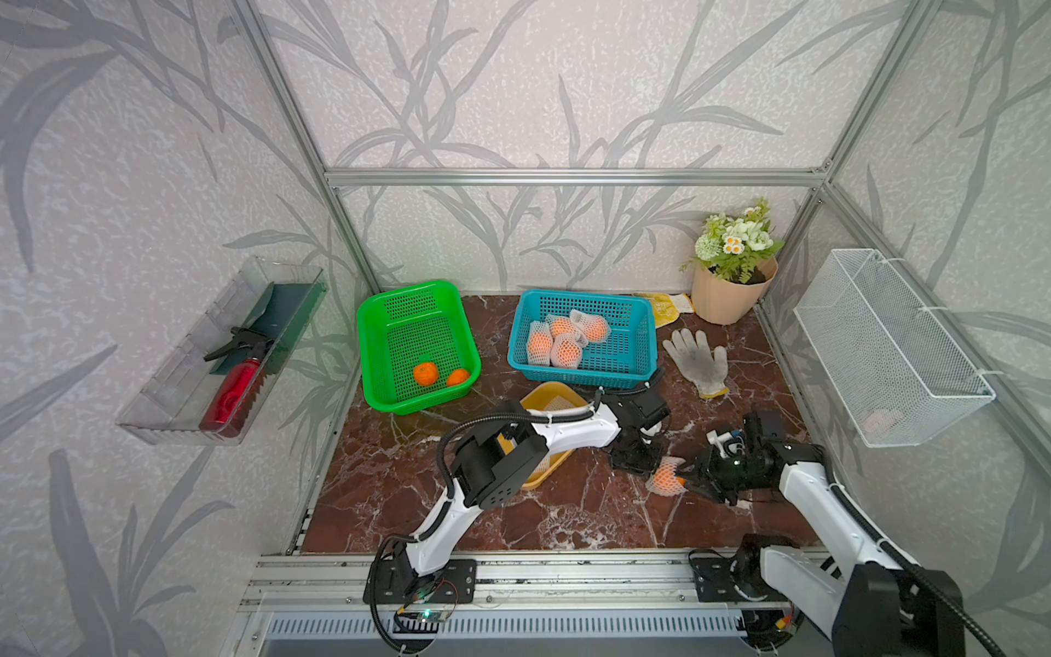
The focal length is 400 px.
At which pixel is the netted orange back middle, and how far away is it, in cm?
(596, 329), 105.6 cm
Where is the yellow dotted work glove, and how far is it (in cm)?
(668, 307), 118.6 cm
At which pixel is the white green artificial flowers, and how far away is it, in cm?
(733, 248), 88.4 cm
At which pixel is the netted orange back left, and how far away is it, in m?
(558, 324), 1.075 m
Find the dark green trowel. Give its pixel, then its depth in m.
(281, 316), 0.747 m
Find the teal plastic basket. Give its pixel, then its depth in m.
(629, 355), 1.092 m
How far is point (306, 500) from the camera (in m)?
0.896
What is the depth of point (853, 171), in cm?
90.6
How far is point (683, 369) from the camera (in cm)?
105.5
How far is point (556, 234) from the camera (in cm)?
111.7
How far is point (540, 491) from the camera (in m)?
0.858
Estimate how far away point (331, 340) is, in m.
1.038
